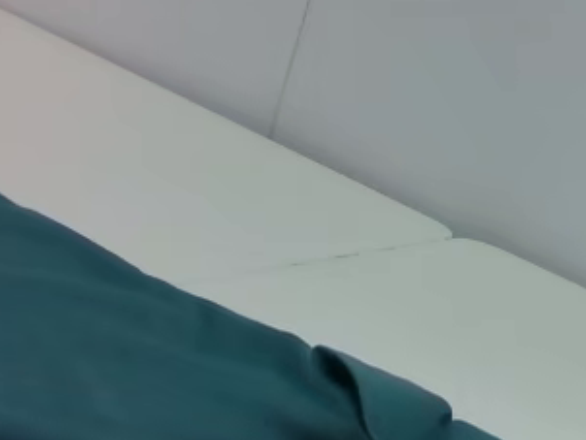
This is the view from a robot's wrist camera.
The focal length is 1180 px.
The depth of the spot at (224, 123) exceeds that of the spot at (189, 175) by 18.7 cm.
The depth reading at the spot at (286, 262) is 68.1 cm.
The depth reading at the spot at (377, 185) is 92.7 cm.
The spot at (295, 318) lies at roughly 59.9 cm from the camera.
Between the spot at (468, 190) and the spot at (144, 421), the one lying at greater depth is the spot at (468, 190).
